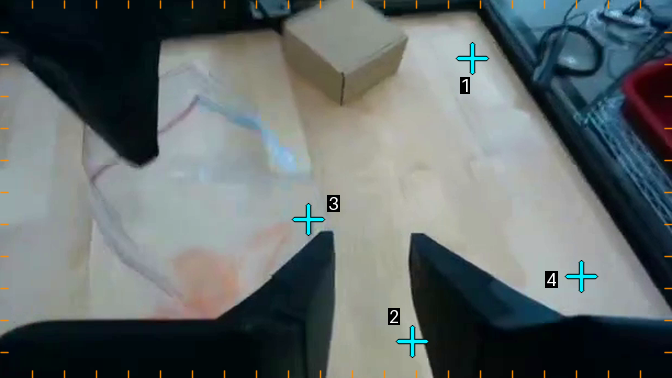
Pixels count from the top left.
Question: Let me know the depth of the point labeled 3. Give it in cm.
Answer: The point labeled 3 appears at a camera distance of 35.1 centimeters.

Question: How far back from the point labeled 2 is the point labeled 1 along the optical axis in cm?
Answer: The camera's distance to the point labeled 1 is greater than its distance to the point labeled 2 by 17.9 centimeters.

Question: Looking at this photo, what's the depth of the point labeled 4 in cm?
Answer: Seen from the camera, the point labeled 4 lies at a depth of 34.5 centimeters.

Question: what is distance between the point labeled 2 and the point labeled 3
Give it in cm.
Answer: The point labeled 2 and the point labeled 3 sit about 14.4 centimeters from each other.

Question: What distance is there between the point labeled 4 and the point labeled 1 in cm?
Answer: Between the point labeled 4 and the point labeled 1, the distance is 30.1 centimeters.

